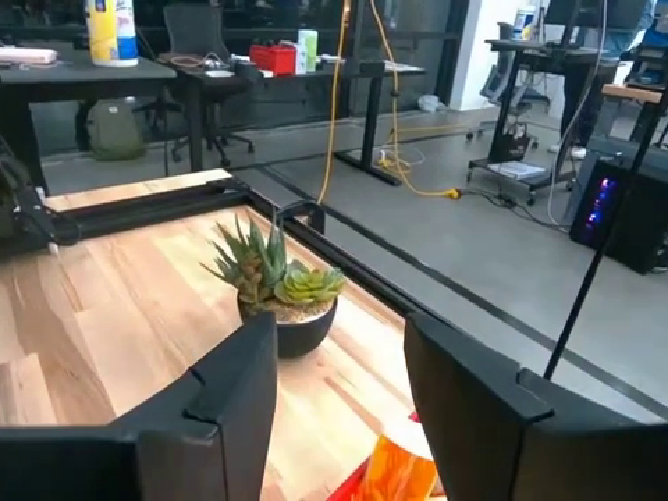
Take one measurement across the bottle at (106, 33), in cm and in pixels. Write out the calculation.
Physical size ≈ 10.3 cm
Edges: (89, 33), (135, 33)
Apparent size = 135 - 89 = 46 px
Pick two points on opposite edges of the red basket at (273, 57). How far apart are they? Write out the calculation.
Physical size ≈ 24.5 cm
Edges: (250, 59), (295, 61)
Apparent size = sqrt((295 - 250)^2 + (61 - 59)^2) = 45 px
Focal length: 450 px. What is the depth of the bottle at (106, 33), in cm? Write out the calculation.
Depth = focal length * physical size / apparent size = 450 * 10.3 / 46 = 100.8 cm
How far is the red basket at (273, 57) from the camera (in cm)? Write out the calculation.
Depth = focal length * physical size / apparent size = 450 * 24.5 / 45 = 245.0 cm
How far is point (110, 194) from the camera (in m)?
0.768
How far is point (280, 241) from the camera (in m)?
0.468
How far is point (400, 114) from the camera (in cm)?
481.8
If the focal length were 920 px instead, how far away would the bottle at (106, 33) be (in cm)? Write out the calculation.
Depth = focal length * physical size / apparent size = 920 * 10.3 / 46 = 206.0 cm
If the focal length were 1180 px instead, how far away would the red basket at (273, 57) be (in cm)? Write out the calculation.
Depth = focal length * physical size / apparent size = 1180 * 24.5 / 45 = 642.4 cm
